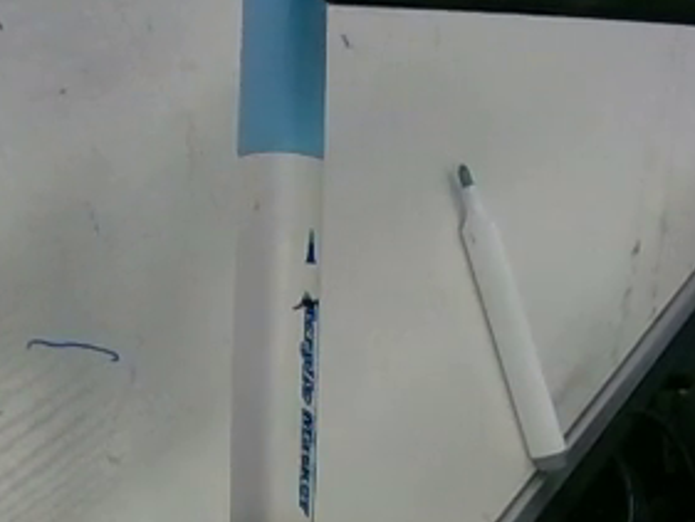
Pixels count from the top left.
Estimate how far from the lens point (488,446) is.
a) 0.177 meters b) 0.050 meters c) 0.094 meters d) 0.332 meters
d
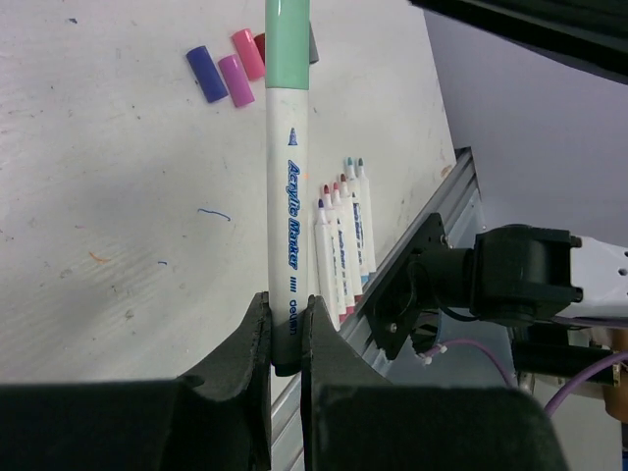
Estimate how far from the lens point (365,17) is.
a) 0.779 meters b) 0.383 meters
b
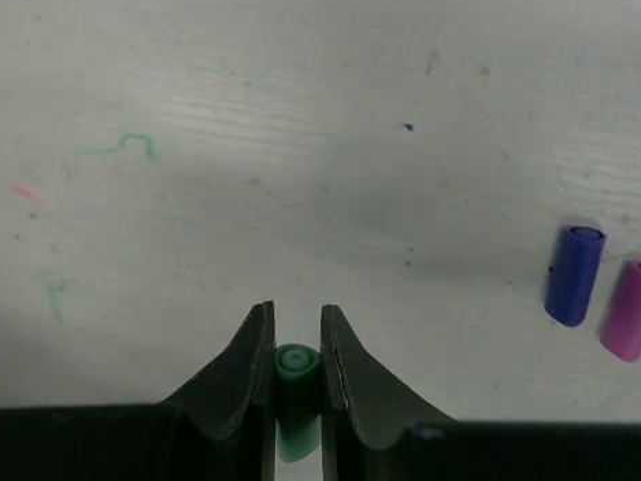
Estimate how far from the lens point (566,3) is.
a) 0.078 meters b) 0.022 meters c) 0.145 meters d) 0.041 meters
c
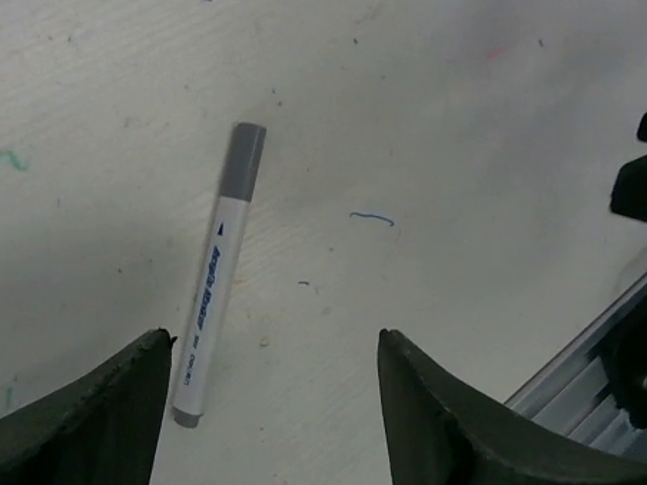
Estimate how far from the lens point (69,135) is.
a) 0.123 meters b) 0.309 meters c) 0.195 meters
c
